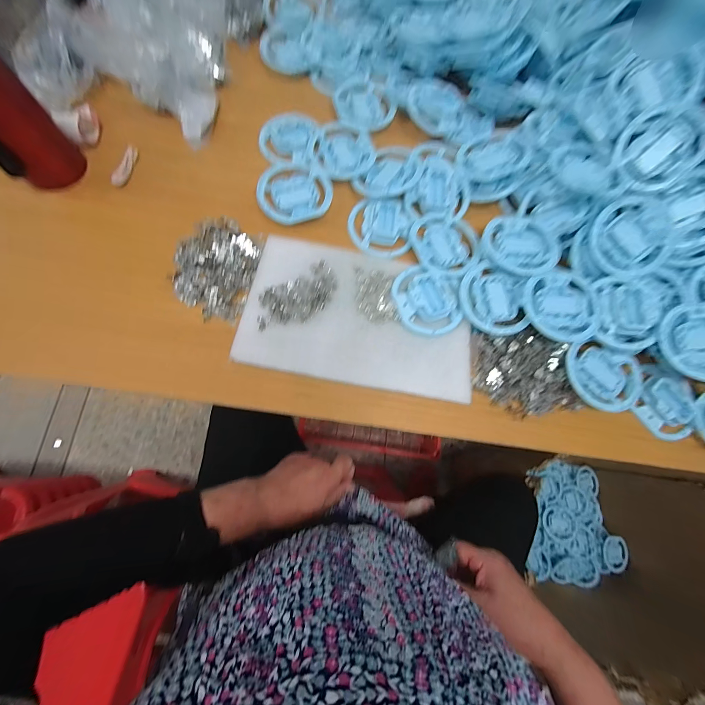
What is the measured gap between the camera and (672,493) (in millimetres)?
861

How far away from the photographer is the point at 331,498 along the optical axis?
391 mm

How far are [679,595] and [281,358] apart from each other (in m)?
1.275

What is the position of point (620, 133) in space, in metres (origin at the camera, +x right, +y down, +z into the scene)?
(0.380, -0.311, 0.433)

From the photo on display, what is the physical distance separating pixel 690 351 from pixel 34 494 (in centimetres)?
138.1

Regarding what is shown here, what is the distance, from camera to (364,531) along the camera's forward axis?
1.117 ft

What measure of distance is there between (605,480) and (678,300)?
959 mm

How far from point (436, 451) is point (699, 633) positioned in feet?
2.513

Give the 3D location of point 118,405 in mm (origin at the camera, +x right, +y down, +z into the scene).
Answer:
(-847, 191, 1102)

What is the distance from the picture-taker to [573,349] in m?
0.418

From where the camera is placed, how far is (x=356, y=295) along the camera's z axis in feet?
1.376

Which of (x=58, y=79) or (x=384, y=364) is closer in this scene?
(x=384, y=364)

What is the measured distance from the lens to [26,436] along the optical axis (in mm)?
1101

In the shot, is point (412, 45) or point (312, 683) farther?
point (412, 45)

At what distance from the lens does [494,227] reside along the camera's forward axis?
1.460ft

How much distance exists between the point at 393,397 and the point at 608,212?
39.6 cm

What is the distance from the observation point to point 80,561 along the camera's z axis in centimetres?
26.5

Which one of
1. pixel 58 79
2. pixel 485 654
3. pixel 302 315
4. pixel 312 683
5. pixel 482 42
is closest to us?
pixel 312 683

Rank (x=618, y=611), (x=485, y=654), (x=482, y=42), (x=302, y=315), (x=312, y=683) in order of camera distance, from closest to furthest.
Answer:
(x=312, y=683) < (x=485, y=654) < (x=302, y=315) < (x=482, y=42) < (x=618, y=611)

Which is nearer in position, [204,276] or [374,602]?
[374,602]

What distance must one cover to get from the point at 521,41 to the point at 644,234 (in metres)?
0.388

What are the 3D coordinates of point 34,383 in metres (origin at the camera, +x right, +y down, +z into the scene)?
(-1.184, 0.115, 1.135)

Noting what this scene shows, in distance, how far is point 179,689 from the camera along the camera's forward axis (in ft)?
0.558
